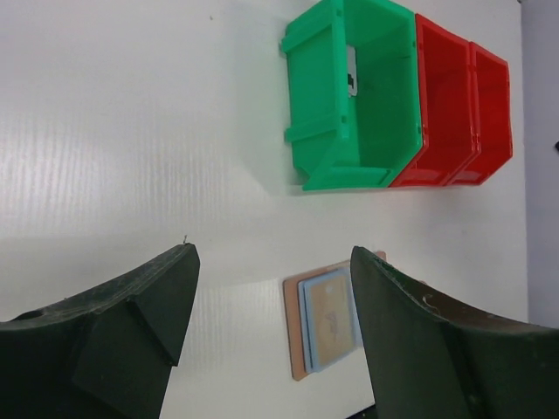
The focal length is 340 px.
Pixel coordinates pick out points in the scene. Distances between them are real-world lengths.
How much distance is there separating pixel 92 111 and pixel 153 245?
107 millimetres

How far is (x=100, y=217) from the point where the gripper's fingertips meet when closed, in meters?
0.159

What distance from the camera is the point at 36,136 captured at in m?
0.223

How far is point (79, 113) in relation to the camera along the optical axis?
0.238 metres

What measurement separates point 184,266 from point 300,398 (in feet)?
0.934

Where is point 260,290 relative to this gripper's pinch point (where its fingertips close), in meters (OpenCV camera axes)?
(-0.017, 0.057, 0.175)

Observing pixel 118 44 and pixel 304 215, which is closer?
pixel 118 44

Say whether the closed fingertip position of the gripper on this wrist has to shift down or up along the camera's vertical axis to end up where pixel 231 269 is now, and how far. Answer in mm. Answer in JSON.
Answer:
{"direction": "down", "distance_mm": 34}

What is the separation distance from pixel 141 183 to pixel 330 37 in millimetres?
196

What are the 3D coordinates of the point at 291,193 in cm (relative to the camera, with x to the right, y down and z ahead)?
(0.8, -2.0, 34.9)

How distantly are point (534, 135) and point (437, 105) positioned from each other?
448 mm

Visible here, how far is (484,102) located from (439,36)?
0.185m

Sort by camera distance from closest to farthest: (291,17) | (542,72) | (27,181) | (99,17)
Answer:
(27,181)
(99,17)
(291,17)
(542,72)

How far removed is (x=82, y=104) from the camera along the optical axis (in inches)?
9.42

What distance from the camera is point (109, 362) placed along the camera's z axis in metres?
0.076

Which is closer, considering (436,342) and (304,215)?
(436,342)

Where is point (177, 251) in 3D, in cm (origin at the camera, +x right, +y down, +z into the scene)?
(-4.0, 1.5, 12.8)

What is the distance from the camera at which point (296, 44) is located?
12.70 inches

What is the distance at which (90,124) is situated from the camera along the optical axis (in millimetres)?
242

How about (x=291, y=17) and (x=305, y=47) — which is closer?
(x=305, y=47)

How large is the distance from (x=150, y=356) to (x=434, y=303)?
79 millimetres

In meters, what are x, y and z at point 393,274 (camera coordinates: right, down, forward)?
(0.034, 0.019, 0.105)

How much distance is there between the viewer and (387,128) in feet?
1.231

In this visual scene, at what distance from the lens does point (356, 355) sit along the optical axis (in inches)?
15.86

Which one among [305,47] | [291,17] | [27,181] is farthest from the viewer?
[291,17]

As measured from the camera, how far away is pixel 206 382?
0.952ft

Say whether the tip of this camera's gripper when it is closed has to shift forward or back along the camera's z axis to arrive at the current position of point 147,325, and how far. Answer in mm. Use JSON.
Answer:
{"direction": "back", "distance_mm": 54}
